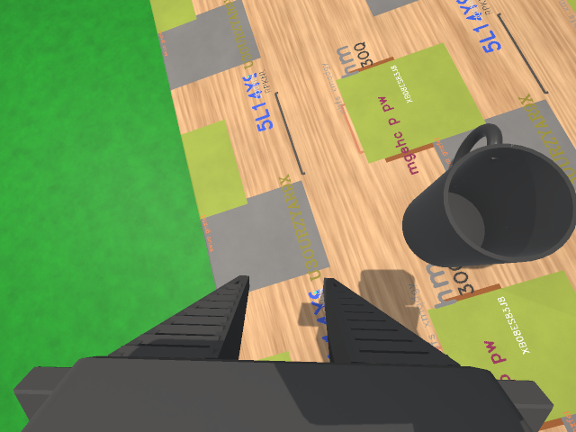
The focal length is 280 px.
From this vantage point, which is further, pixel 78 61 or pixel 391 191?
pixel 78 61

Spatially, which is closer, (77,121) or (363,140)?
(363,140)

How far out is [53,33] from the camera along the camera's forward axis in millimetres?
1305

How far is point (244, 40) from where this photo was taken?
0.378 metres

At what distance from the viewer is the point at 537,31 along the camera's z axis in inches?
12.90

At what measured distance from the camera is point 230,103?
361 millimetres

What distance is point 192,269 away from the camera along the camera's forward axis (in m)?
0.989

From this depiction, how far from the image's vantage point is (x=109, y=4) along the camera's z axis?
1298 mm

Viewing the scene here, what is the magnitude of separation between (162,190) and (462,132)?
1004mm

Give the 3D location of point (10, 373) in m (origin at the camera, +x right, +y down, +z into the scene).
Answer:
(-0.973, 0.550, 0.997)

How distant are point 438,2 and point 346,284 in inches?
14.30

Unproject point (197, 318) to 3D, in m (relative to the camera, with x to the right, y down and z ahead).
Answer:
(-0.024, 0.027, 0.075)

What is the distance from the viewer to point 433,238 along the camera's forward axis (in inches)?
9.06

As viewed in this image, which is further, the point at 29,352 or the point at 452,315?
the point at 29,352

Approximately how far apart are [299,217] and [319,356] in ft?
0.476

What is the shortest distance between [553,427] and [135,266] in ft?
3.592

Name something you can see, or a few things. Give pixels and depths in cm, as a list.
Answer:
- mug (491, 206): 26.9 cm

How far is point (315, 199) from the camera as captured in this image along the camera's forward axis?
321 millimetres
